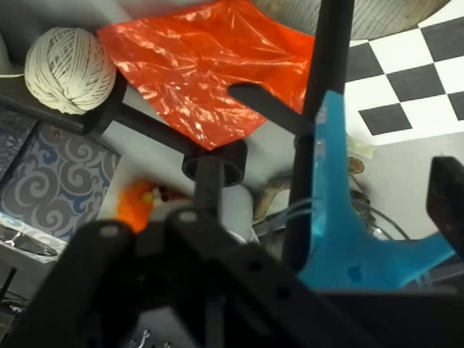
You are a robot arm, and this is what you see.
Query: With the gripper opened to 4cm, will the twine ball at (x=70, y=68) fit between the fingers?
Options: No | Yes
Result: No
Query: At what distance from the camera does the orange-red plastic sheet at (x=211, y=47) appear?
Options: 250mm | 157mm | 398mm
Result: 398mm
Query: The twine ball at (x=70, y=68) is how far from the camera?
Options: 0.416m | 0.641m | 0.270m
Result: 0.416m
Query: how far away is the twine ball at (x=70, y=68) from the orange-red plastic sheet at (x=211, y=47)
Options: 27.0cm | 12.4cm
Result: 12.4cm
